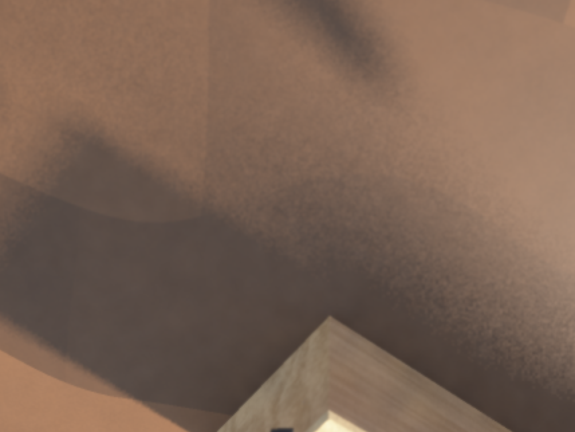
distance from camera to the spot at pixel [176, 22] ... 5 in.
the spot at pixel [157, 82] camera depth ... 5 in.
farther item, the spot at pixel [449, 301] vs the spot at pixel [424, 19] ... The spot at pixel [449, 301].
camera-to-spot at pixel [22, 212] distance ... 6 in.
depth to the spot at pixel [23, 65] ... 5 in.
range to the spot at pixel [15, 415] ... 7 in.
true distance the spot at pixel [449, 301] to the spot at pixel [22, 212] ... 4 in.
